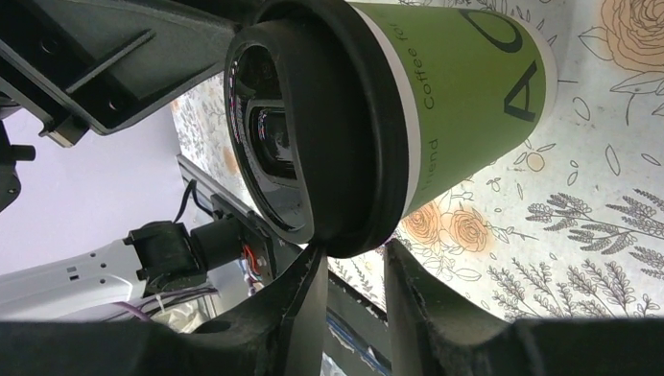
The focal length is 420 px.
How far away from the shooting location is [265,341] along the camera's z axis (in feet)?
0.194

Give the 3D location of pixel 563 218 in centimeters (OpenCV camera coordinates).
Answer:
(11.0, 1.4, 18.8)

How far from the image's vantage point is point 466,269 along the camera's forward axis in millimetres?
253

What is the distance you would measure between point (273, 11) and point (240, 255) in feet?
1.643

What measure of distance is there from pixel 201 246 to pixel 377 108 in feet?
1.645

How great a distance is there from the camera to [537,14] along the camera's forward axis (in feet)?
0.559

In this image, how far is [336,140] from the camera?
110 mm

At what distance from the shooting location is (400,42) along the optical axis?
0.121m

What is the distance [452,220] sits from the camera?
0.823ft

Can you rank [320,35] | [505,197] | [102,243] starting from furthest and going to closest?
[102,243], [505,197], [320,35]

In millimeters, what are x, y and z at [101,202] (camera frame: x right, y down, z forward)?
(-421, 27, 785)

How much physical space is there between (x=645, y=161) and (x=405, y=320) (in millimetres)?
134

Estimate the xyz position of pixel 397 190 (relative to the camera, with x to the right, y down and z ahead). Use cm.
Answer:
(1.8, 0.1, 11.4)

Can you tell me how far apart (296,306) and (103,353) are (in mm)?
54

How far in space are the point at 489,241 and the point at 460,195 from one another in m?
0.031

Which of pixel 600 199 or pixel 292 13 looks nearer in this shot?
pixel 292 13

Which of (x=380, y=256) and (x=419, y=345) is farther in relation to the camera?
(x=380, y=256)

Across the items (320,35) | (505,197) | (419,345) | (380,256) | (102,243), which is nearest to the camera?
(419,345)

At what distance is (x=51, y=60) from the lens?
0.167m

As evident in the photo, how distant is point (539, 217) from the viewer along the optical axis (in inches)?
7.85

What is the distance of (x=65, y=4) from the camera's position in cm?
15.5

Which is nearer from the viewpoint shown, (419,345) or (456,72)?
(419,345)

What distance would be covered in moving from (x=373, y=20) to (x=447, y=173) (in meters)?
0.053
